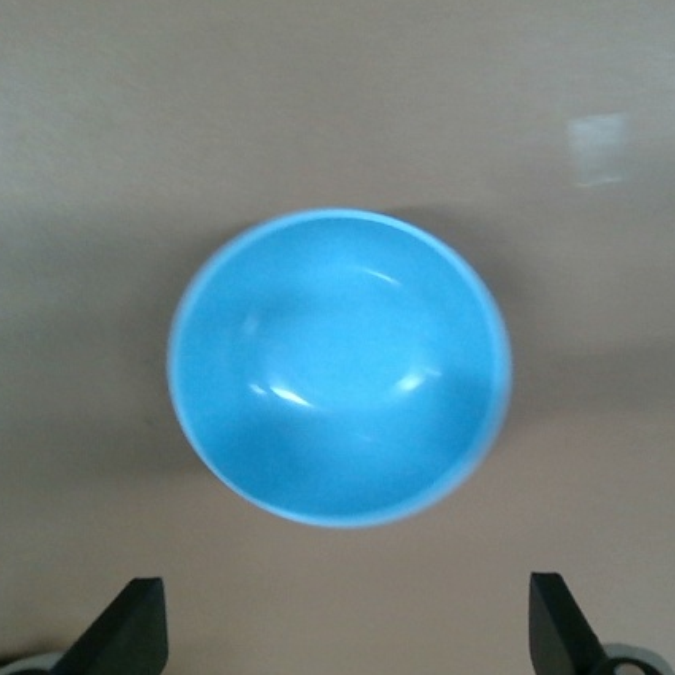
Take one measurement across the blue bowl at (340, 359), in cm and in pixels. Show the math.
True span ≈ 13.4 cm
Edge pixels: (339, 210), (339, 526)
Apparent span = 526 − 210 = 316 px
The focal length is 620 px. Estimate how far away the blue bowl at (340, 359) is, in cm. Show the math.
Distance from the camera = focal length × true span / apparent span = 620 × 13.4 / 316 = 26.3 cm
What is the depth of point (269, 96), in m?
0.265
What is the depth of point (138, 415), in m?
0.306
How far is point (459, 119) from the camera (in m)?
0.272
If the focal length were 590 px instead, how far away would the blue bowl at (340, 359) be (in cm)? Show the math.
Distance from the camera = focal length × true span / apparent span = 590 × 13.4 / 316 = 25.0 cm
